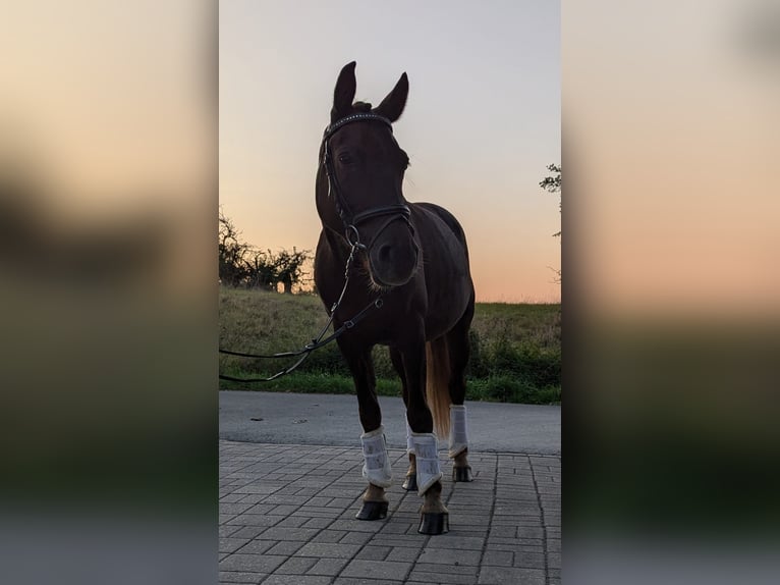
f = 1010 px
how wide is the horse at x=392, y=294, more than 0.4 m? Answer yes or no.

Yes

